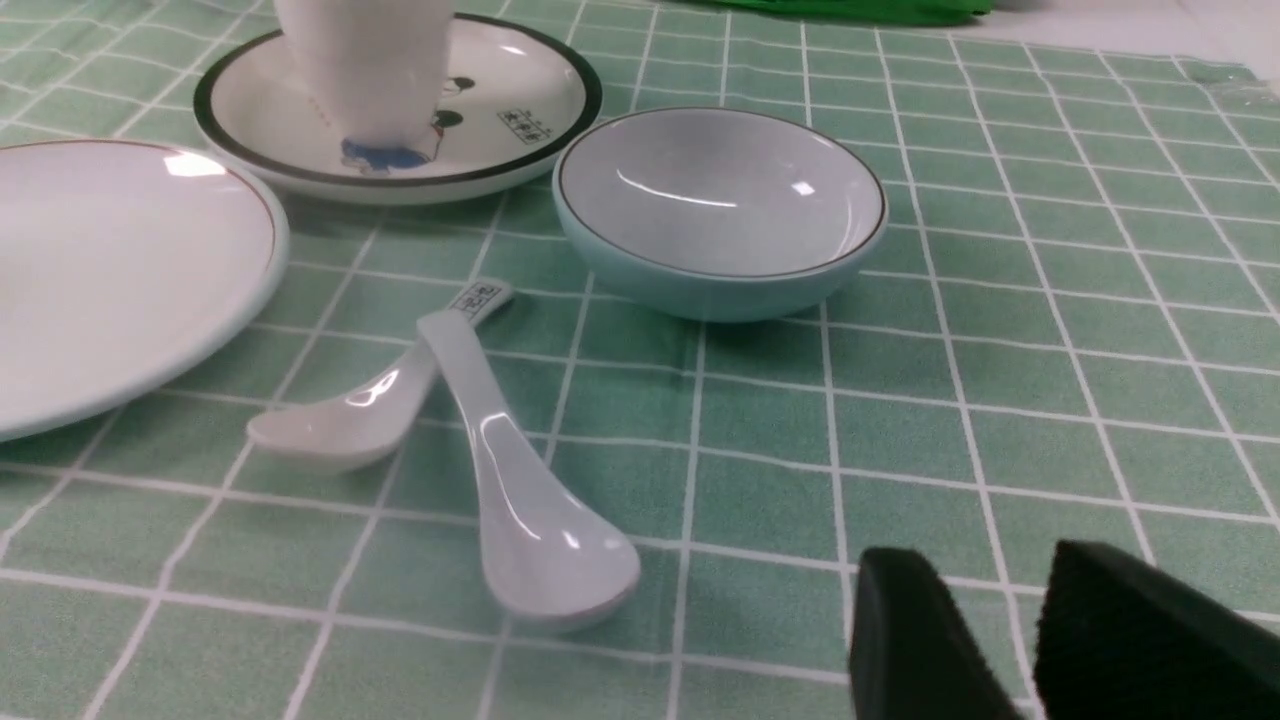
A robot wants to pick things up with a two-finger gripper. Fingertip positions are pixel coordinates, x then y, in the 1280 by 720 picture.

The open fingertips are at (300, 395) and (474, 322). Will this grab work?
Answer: No

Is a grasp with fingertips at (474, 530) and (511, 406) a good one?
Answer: No

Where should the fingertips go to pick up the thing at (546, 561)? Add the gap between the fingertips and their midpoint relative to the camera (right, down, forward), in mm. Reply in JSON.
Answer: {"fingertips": [[434, 500], [562, 450]], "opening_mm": 43, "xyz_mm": [-50, 31, 285]}

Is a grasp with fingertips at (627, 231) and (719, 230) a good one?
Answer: No

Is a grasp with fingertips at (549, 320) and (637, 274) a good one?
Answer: Yes

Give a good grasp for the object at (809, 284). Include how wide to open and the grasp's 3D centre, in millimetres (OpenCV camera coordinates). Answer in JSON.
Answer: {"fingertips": [[780, 244], [917, 275]], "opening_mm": 56, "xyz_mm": [77, -47, 367]}

